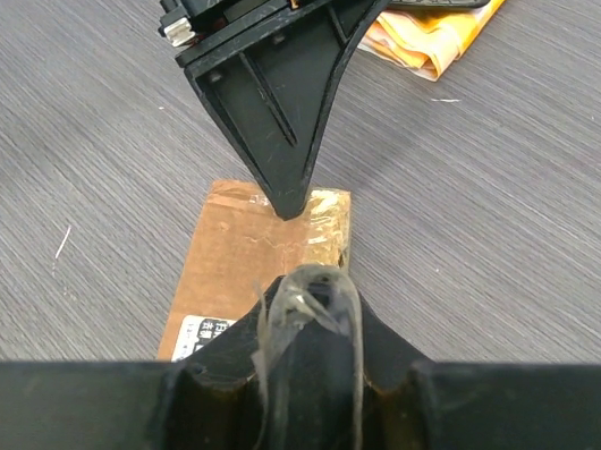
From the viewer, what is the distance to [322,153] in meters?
0.323

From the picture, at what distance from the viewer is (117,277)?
11.12 inches

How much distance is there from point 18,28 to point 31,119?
11.4cm

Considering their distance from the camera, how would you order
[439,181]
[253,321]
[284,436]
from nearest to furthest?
1. [284,436]
2. [253,321]
3. [439,181]

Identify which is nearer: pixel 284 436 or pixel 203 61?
pixel 284 436

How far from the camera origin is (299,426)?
2.63 inches

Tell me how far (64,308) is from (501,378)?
292mm

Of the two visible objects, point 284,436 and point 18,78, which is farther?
point 18,78

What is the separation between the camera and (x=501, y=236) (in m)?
0.284

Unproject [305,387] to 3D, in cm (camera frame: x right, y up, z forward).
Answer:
(0.1, -2.6, 7.0)

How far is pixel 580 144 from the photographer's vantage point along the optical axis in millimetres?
318

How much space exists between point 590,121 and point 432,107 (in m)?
0.120

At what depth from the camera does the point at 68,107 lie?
357 millimetres

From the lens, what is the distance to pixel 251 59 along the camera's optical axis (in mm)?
180

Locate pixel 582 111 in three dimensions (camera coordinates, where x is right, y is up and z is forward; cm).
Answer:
(21.8, 8.8, 33.3)

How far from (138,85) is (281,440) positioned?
14.01 inches

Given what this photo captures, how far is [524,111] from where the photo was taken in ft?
1.101

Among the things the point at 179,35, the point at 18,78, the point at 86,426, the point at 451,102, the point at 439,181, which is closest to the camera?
the point at 86,426

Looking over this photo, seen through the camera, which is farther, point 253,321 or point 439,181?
point 439,181

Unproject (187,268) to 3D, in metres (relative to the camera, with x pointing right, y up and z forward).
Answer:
(-0.050, -0.019, 0.201)

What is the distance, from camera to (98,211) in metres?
0.307

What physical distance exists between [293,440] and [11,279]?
0.284 metres

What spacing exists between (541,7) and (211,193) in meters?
0.363
